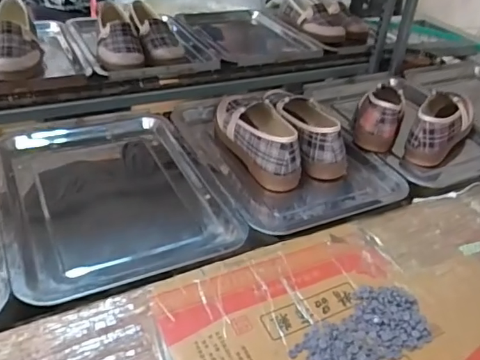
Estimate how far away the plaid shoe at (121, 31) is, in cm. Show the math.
Edges: (112, 2), (112, 70)
Physical span across the line of sight ≈ 14.6 cm
Span in the image = 70 − 2 = 68 px
Focal length ≈ 480 px
Depth = focal length × physical span / span in the image = 480 × 14.6 / 68 = 103.1 cm
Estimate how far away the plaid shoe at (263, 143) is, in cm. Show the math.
Edges: (222, 98), (298, 183)
Physical span across the line of sight ≈ 18.3 cm
Span in the image = √((298 − 222)² + (183 − 98)²) = 114 px
Depth = focal length × physical span / span in the image = 480 × 18.3 / 114 = 77.1 cm
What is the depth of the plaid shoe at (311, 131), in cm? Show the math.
Edges: (283, 92), (333, 180)
Physical span across the line of sight ≈ 17.0 cm
Span in the image = √((333 − 283)² + (180 − 92)²) = 101 px
Depth = focal length × physical span / span in the image = 480 × 17.0 / 101 = 80.8 cm
